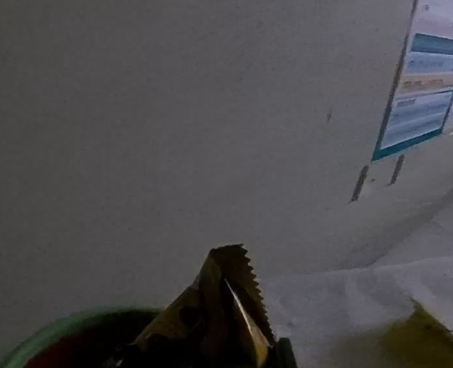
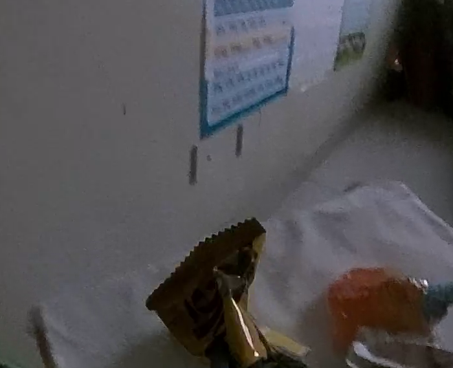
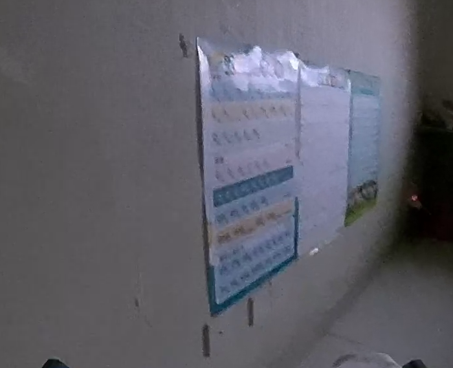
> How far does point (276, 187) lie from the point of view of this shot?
39.6 in.
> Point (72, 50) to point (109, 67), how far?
2.8 in.
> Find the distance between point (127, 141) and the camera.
24.7 in.
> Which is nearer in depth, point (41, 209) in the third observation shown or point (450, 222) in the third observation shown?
Point (41, 209) in the third observation shown.
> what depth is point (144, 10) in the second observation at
21.5 in.
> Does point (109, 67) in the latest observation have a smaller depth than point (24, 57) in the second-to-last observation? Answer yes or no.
No.
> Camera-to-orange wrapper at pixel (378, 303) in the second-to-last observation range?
13.6 in.
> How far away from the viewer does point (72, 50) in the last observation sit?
20.6 in.
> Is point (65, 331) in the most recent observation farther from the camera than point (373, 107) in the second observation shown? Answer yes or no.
No.
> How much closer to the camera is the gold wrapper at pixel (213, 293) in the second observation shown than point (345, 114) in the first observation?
20.2 in.
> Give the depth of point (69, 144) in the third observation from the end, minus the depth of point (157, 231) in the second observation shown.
-16.5 in.
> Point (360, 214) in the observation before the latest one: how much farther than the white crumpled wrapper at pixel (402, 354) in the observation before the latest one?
8.8 in.
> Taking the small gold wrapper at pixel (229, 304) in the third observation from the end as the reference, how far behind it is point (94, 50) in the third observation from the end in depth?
8.6 in.
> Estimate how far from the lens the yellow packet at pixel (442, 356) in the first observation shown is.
11.8 in.
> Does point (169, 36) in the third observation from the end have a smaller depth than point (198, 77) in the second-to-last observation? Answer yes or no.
Yes.
